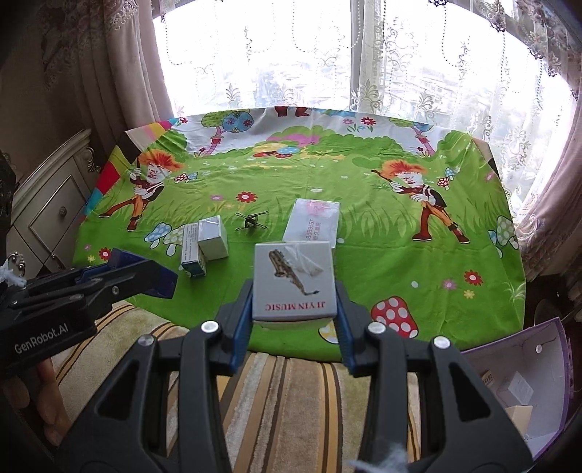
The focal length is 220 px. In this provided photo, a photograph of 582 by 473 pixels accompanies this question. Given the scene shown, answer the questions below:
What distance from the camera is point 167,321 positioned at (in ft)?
0.687

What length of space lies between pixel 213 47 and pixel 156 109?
27.2 cm

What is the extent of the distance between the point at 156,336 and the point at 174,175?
0.416 m

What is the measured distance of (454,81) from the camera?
44.1cm

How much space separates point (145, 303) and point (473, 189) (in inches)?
23.37

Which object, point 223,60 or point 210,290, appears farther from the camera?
point 223,60

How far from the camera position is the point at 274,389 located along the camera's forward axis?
0.450 feet

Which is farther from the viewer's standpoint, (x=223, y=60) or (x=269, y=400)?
(x=223, y=60)

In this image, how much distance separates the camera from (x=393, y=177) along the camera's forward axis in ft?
1.416

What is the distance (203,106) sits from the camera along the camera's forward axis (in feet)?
2.149

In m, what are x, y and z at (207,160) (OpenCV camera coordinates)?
(-0.220, -0.166, 0.522)

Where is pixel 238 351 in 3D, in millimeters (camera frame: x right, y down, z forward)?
(-21, 47, 74)

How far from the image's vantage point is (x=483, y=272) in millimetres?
245

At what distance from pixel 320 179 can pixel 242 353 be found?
0.383 m

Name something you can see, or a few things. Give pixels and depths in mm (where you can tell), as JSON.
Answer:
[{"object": "white JI YIN MUSIC box", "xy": [294, 278], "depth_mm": 103}, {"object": "table", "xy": [455, 255], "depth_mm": 276}, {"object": "purple carton", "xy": [530, 380]}, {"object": "black clip", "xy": [251, 221], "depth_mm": 326}]

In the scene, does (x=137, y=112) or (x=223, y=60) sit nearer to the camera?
(x=137, y=112)

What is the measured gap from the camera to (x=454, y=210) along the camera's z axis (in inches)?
13.79

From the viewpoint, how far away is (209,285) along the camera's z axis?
26.7 cm
